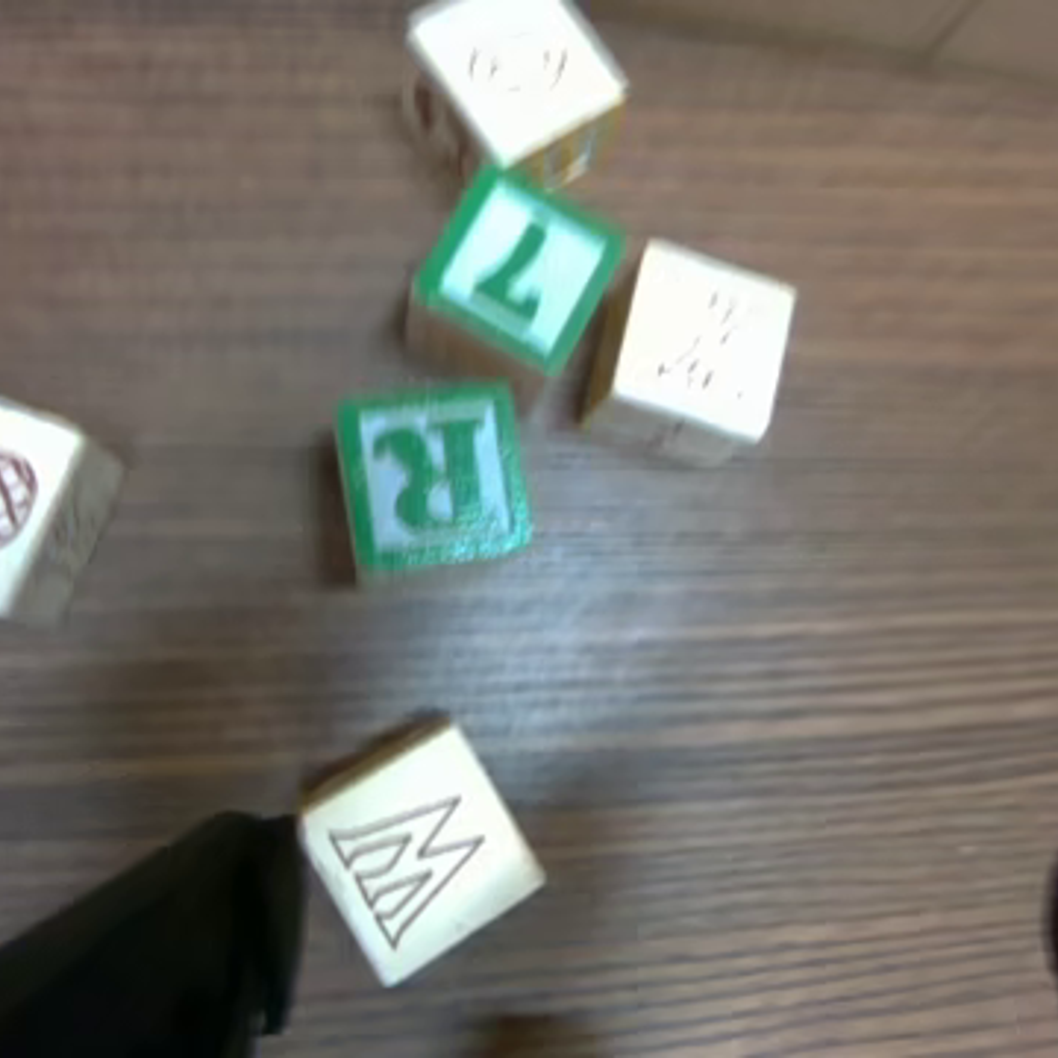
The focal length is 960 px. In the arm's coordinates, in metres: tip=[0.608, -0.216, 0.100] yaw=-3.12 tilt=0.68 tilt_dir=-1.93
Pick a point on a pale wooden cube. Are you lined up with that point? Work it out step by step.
Pale wooden cube: pixel (418, 850)
Where the gripper would land if lowered straight down: (514, 797)
Error right in the picture ≈ -0.015 m
Error up in the picture ≈ -0.009 m
Picture right, in the arm's axes = (cos(yaw), sin(yaw)) = (cos(-3.12), sin(-3.12)) = (-1.000, -0.022)
Picture up, in the arm's axes = (-sin(yaw), cos(yaw)) = (0.022, -1.000)
Move = error right × picture right + error up × picture up = -0.015 × (-1.000, -0.022) + (-0.009) × (0.022, -1.000) = (0.015, 0.009) m
Target = tip + move = (0.608, -0.216) + (0.015, 0.009) = (0.623, -0.207) m
Length of the move = √(0.015² + 0.009²) = 0.017 m
Lined up (within 0.02 m)? 0.017 < 0.02, so yes
